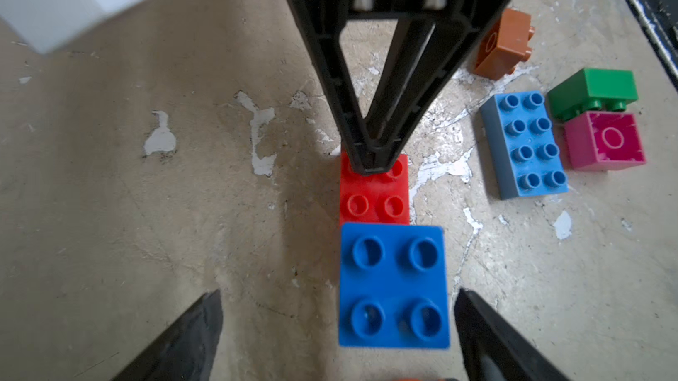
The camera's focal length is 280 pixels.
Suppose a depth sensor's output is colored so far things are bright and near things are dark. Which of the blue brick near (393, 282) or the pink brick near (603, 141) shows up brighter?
the pink brick
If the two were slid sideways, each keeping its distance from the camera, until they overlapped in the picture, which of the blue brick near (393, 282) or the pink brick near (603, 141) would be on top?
the blue brick
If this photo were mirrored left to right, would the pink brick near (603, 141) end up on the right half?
no
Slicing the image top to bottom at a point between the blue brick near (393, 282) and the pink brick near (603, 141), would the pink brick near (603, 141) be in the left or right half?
right
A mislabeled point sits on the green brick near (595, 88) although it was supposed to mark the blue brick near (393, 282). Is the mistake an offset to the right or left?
right
